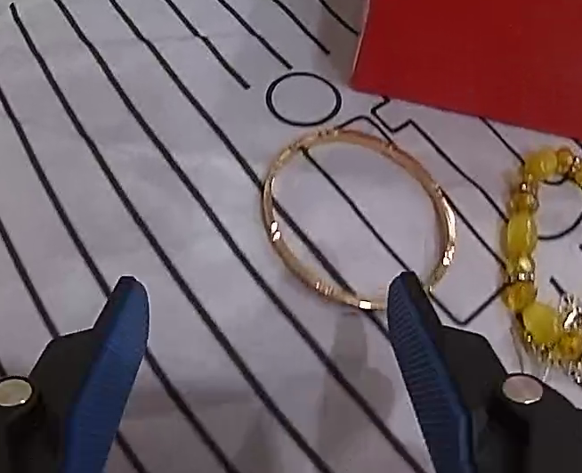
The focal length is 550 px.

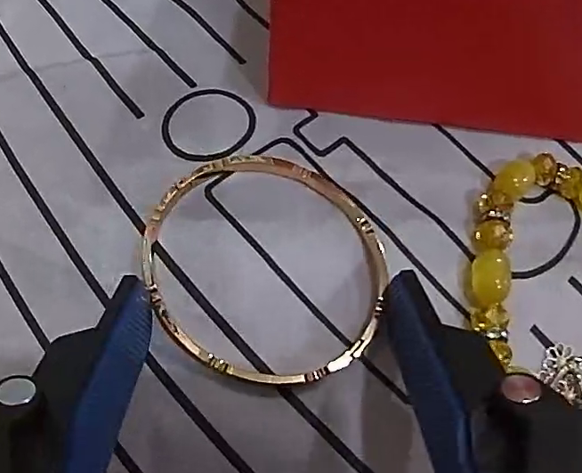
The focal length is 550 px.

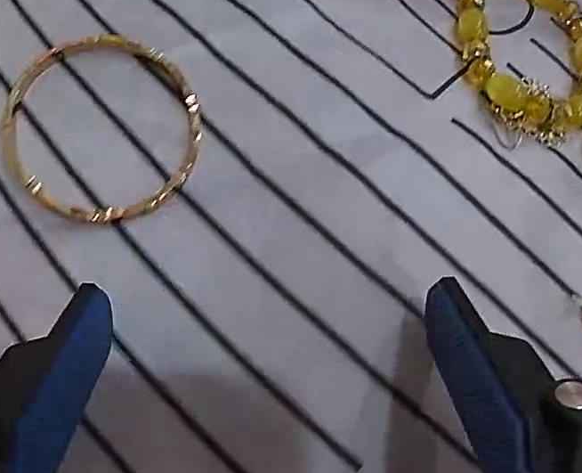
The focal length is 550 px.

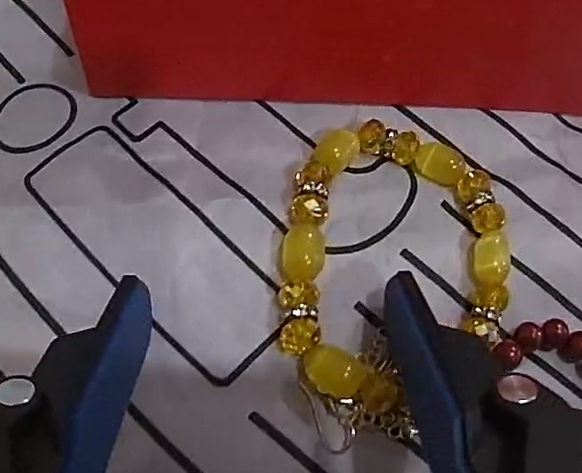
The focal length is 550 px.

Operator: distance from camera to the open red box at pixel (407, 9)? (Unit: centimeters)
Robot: About 12.1 cm.
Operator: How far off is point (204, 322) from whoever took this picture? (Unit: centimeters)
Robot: About 12.6 cm.
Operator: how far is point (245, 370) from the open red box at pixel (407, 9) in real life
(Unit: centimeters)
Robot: About 9.3 cm.
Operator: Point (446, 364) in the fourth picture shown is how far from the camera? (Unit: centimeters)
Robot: About 9.0 cm.
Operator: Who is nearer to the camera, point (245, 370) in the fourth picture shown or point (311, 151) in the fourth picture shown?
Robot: Point (245, 370) in the fourth picture shown.
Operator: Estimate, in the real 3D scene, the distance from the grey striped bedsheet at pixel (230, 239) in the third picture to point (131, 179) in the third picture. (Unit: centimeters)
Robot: About 3.1 cm.
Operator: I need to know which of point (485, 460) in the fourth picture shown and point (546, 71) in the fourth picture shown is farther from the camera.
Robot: Point (546, 71) in the fourth picture shown.
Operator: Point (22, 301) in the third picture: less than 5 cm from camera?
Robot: No.
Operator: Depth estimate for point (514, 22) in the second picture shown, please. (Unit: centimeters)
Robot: About 11.6 cm.
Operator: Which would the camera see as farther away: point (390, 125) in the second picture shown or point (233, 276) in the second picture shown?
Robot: Point (390, 125) in the second picture shown.
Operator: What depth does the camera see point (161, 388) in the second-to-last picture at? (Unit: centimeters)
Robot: About 11.8 cm.
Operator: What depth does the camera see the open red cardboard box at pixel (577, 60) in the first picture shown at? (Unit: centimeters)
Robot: About 15.6 cm.
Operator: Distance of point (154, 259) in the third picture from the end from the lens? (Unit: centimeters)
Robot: About 13.1 cm.
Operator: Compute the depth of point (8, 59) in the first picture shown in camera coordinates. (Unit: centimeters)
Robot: About 17.2 cm.
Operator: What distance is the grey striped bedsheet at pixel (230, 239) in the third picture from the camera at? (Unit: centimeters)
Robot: About 13.5 cm.
